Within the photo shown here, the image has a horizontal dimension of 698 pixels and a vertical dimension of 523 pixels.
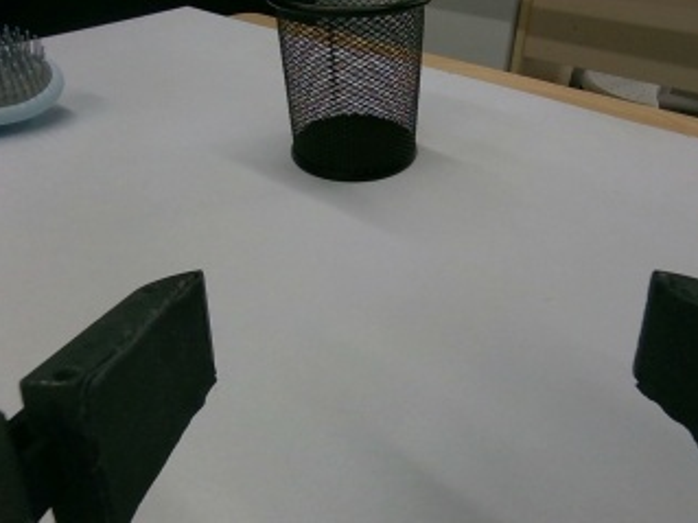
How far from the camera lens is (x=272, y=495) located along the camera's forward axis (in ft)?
0.495

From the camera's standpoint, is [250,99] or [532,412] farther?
[250,99]

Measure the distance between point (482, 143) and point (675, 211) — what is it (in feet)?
0.417

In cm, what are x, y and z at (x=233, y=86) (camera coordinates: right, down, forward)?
(-10.0, -15.3, 42.0)

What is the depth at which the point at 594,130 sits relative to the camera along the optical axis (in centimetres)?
33.8

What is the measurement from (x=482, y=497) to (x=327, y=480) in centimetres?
5.0

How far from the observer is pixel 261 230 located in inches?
10.19

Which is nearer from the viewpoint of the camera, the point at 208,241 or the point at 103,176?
the point at 208,241

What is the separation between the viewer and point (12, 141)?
0.346 meters

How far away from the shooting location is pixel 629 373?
179 mm

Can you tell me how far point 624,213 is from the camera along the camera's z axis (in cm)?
25.9

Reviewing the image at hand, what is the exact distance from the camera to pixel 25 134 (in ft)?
1.161

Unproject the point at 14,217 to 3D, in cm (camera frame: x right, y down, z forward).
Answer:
(-18.6, -2.4, 27.4)

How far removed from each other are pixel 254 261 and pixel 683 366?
0.191 m

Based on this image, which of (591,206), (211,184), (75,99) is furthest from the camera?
(75,99)

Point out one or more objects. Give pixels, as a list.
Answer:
- black wire-mesh cup [353,90]

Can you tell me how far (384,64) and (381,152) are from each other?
0.169 ft

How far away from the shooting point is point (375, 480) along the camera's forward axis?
153 millimetres
